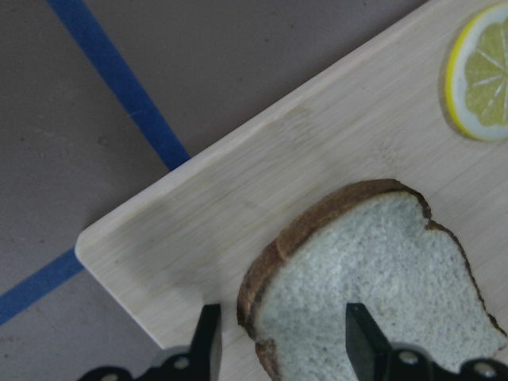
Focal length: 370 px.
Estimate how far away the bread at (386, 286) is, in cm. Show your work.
Actual span ≈ 10.1 cm
Endpoints: (256, 352), (462, 249)
Apparent span = √((462 - 256)² + (352 - 249)²) = 230 px
Depth = focal length × actual span / apparent span = 370 × 10.1 / 230 = 16.2 cm
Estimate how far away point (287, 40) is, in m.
0.145
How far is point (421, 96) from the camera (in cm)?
15.4
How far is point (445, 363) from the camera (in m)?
0.183
